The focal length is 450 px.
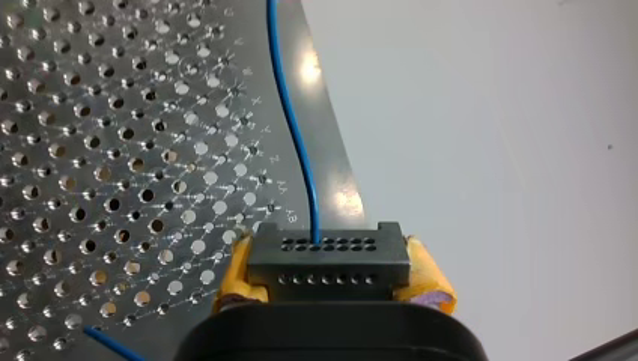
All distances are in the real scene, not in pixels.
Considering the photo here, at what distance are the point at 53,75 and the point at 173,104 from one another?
0.070m

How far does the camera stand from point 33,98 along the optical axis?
268 mm

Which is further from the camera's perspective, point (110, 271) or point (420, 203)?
point (420, 203)

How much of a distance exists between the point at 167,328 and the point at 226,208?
0.082m

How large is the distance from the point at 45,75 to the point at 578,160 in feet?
1.354

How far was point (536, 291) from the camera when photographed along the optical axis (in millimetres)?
387

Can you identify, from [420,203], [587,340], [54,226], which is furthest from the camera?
[587,340]

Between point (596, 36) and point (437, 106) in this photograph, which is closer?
point (437, 106)

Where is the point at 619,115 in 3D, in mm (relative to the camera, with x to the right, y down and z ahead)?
(270, -71, 411)

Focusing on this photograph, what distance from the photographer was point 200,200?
0.287m

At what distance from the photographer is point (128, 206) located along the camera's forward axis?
278mm

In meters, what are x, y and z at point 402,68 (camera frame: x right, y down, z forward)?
(0.066, -0.101, 0.366)

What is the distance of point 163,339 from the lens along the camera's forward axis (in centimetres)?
27.8

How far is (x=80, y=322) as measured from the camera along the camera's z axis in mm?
269

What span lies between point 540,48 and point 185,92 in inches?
11.91

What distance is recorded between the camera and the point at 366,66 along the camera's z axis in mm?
359

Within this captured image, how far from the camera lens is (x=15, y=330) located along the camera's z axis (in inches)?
10.26

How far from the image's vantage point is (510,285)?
0.382 m

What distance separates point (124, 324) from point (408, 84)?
269 mm

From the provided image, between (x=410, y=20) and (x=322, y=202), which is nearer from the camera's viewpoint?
(x=322, y=202)

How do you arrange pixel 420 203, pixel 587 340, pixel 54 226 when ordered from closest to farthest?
pixel 54 226 < pixel 420 203 < pixel 587 340

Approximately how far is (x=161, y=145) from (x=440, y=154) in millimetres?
216

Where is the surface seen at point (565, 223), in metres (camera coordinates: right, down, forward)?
(0.212, 0.026, 0.395)
